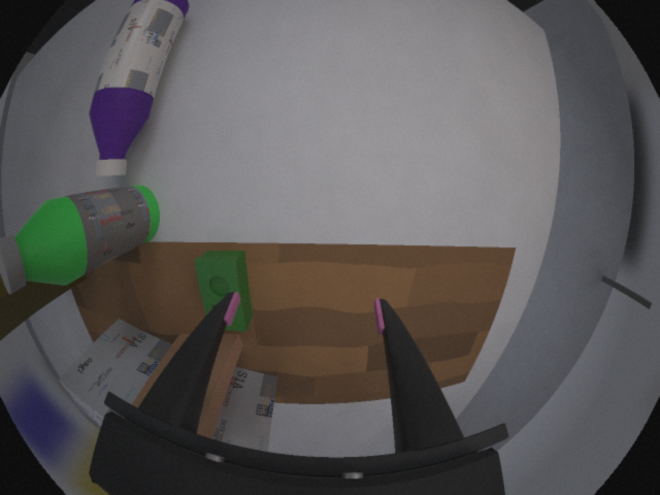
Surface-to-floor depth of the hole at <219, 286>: 0.4 cm
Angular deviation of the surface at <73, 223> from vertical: 0°
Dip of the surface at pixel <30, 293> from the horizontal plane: 90°
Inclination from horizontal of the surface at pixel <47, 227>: 62°
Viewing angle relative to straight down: 17°
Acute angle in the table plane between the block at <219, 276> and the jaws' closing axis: 90°
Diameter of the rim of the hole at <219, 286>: 1.8 cm
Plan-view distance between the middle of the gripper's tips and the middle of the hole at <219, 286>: 7.5 cm
